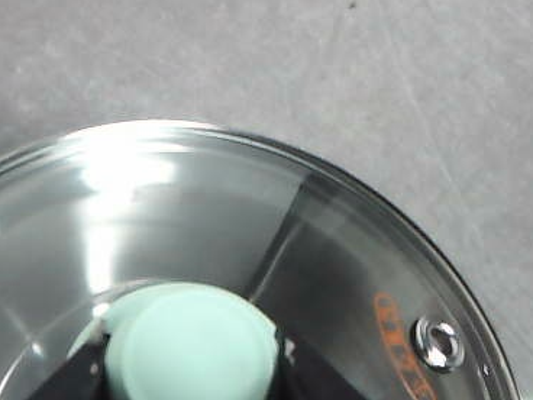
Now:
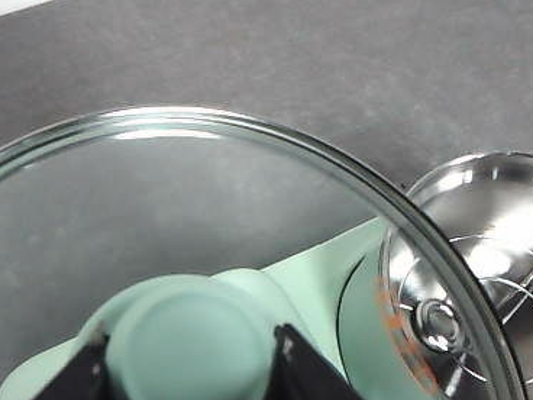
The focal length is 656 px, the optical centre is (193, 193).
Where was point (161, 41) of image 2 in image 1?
out of view
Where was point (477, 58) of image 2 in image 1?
[169, 1]
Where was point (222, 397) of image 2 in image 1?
moved
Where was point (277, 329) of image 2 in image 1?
on the gripper
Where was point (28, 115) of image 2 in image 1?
out of view
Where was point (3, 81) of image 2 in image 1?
out of view
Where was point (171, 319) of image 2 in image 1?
moved
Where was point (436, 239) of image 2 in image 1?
moved
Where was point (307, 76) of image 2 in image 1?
out of view
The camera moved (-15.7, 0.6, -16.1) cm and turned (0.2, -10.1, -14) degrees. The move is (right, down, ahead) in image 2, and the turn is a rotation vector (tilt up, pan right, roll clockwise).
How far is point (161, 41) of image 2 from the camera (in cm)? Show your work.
In image 1: out of view, so can't triangulate
Estimated depth ≈ 55.4 cm
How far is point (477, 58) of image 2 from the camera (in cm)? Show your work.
In image 1: (169, 1)
Lens distortion: small
Without the rotation = (169, 1) rotated by (-0.2, 10.1, 14) degrees = (332, 15)
Shift in x = 332 - 477 = -145 px
Pixels from centre = 332 - 193 = 139 px
Depth = (focal length · move right - pixels from centre · move ahead) / shift = (656 · (-15.7) - 139 · (-16.1)) / (-145) = (-10299.2 - (-2237.9)) / (-145) = -8061.3 / (-145) = 55.6 cm
